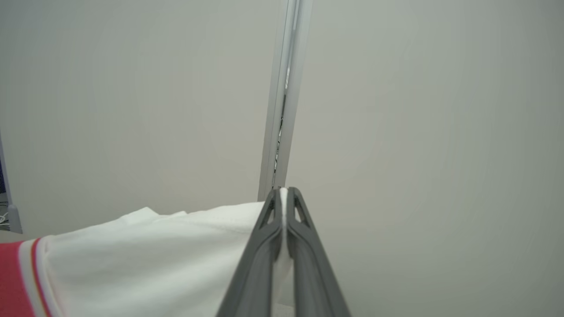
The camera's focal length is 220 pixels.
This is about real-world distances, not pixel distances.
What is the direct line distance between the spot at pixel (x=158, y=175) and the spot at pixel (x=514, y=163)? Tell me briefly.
859 millimetres
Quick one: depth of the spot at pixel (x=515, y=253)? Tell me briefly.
It's roughly 494 millimetres from the lens.
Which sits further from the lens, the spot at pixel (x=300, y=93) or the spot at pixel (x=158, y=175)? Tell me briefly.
The spot at pixel (x=158, y=175) is further away.
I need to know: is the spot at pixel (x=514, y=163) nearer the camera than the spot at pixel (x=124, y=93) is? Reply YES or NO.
YES
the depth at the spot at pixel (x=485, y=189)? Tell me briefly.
Around 487 millimetres.
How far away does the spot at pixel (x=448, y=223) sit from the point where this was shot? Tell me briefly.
Around 517 millimetres.
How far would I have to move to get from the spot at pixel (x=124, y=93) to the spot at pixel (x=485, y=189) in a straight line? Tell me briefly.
Looks like 905 millimetres.
